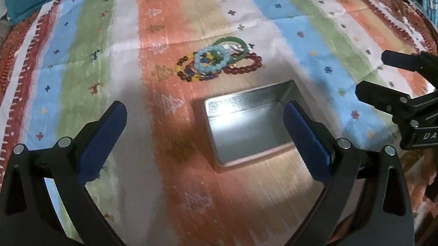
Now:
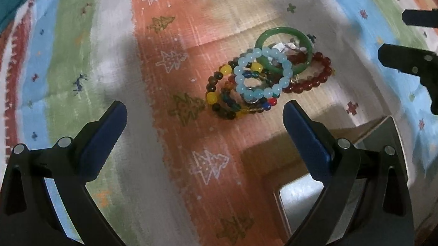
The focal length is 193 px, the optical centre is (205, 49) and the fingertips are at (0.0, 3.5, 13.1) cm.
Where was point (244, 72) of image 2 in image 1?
[201, 58]
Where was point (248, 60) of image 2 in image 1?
[204, 51]
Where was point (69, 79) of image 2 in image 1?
[88, 52]
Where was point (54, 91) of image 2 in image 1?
[73, 59]
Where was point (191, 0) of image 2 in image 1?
[177, 17]
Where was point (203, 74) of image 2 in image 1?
[176, 57]
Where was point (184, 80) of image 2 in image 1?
[164, 58]
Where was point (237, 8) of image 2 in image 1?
[205, 25]
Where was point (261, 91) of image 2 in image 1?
[209, 68]
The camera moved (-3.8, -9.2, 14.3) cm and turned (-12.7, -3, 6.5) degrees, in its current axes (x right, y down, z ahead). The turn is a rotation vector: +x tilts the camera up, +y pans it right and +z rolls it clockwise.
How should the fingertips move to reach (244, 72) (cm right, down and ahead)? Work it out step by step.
In image 1: (201, 58)
Lens distortion: small
Corrected for the turn = (201, 58) rotated by (12.7, 3, -6.5) degrees = (210, 15)
Disparity in y = 15 − 72 = -57 px
Pixels from centre = 15 − 49 = -34 px
Depth = (focal length × move down − pixels from centre × move ahead) / disparity = (193 × (-9.2) − (-34) × 14.3) / (-57) = (-1775.6 − (-486.2)) / (-57) = -1289.4 / (-57) = 22.6 cm
Right of the camera = (x − centre x) × depth / focal length = (244 − 205) × 22.6 / 193 = 4.6 cm
Down from the camera = (y − centre y) × depth / focal length = (72 − 49) × 22.6 / 193 = 2.7 cm
From the fingertips = (right, down, depth) − fingertips = (4.6, 2.7, 22.6) − (0.0, 3.5, 13.1) = (4.6, -0.8, 9.5) cm
Would the fingertips close on that exact spot? no
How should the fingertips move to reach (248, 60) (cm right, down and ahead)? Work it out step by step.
In image 1: (204, 51)
Lens distortion: small
Corrected for the turn = (204, 51) rotated by (12.7, 3, -6.5) degrees = (212, 7)
Disparity in y = 7 − 60 = -53 px
Pixels from centre = 7 − 49 = -42 px
Depth = (focal length × move down − pixels from centre × move ahead) / disparity = (193 × (-9.2) − (-42) × 14.3) / (-53) = (-1775.6 − (-600.6)) / (-53) = -1175 / (-53) = 22.2 cm
Right of the camera = (x − centre x) × depth / focal length = (248 − 205) × 22.2 / 193 = 4.9 cm
Down from the camera = (y − centre y) × depth / focal length = (60 − 49) × 22.2 / 193 = 1.3 cm
From the fingertips = (right, down, depth) − fingertips = (4.9, 1.3, 22.2) − (0.0, 3.5, 13.1) = (4.9, -2.2, 9.1) cm
Would the fingertips close on that exact spot? no
